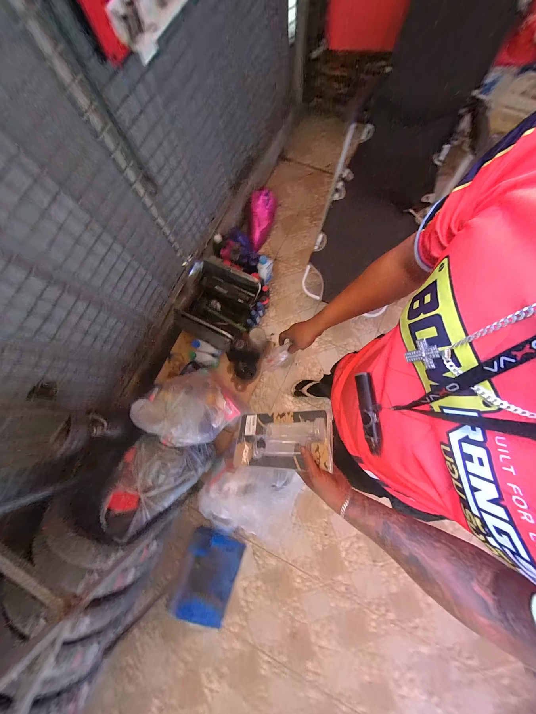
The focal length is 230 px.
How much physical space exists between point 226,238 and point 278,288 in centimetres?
44.0

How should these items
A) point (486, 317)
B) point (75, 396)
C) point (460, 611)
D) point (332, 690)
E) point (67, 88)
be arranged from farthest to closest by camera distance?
point (332, 690) → point (75, 396) → point (67, 88) → point (460, 611) → point (486, 317)

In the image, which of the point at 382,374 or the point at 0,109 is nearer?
the point at 382,374

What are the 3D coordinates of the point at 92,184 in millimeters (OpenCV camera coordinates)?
(-594, -586, 767)

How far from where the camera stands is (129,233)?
3.155 feet

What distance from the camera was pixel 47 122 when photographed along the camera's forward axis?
604 mm

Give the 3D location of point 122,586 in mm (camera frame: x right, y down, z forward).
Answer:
(-512, 808, 795)

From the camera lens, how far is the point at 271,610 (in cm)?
113.3

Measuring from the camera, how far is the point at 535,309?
15.6 centimetres

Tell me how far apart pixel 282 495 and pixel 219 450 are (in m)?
0.394

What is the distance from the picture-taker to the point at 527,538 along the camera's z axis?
6.67 inches

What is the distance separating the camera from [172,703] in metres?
1.063

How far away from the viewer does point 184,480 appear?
92.3 centimetres

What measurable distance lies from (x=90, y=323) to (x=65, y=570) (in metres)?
0.847

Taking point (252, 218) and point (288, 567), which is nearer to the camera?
point (288, 567)

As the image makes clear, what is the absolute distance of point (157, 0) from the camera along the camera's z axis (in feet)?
2.108

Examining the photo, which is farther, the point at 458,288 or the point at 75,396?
the point at 75,396

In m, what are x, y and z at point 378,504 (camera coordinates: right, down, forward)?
(0.199, 0.266, 0.408)

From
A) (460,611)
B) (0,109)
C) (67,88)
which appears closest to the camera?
(460,611)

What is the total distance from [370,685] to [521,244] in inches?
71.96

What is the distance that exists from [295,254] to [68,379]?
57.30 inches

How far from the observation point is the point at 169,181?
3.326 ft

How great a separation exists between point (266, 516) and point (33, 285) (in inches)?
48.58
